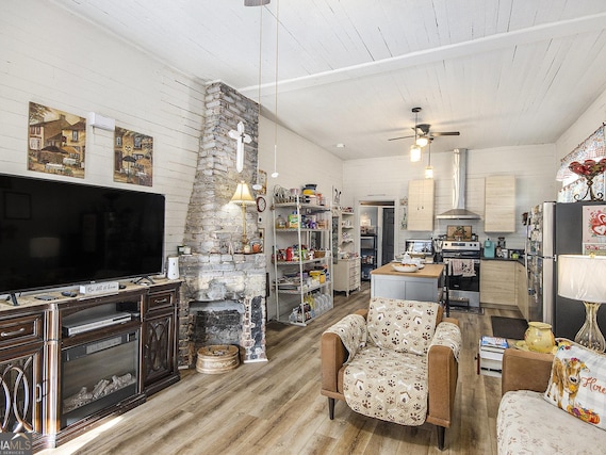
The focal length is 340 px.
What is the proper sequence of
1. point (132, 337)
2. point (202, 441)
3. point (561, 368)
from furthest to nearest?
point (132, 337) → point (202, 441) → point (561, 368)

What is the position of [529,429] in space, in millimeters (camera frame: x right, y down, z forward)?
(1070, 954, 1576)

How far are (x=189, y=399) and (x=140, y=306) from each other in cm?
87

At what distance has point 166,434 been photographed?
2.31m

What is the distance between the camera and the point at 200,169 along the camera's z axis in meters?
3.64

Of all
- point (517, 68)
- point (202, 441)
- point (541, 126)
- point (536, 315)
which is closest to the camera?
point (202, 441)

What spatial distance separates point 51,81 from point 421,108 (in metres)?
3.89

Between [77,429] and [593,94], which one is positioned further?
[593,94]

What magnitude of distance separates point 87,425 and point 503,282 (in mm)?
6074

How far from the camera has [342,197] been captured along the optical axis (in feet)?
25.3

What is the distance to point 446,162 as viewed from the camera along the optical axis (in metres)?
6.74

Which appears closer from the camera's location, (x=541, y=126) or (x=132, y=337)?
(x=132, y=337)

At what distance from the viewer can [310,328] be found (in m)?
4.74

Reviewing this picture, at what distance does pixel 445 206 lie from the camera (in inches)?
266

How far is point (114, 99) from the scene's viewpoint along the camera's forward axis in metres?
2.89

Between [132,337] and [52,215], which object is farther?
[132,337]

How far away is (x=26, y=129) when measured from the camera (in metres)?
2.34

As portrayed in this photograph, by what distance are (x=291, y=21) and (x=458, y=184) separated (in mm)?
4937

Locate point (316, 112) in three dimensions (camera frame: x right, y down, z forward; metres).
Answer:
(0.19, -1.58, 4.60)

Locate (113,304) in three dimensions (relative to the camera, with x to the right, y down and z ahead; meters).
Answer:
(-1.58, 0.64, 2.83)

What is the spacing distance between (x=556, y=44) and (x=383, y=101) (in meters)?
1.76

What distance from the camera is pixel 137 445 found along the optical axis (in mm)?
2183

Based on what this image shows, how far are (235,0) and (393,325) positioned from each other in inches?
107
